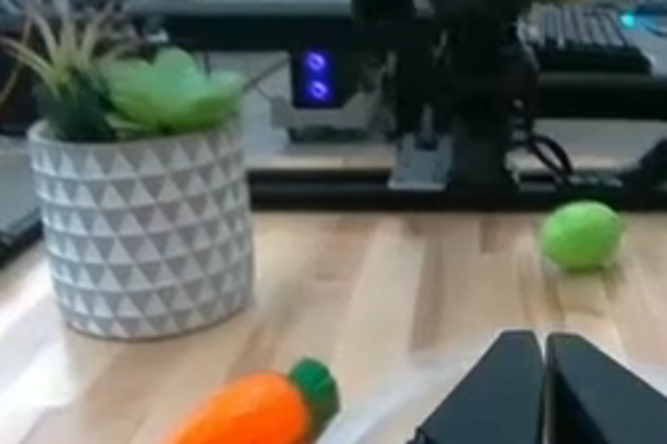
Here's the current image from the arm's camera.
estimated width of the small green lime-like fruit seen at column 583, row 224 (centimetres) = 6.0
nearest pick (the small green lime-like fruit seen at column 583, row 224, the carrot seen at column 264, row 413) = carrot
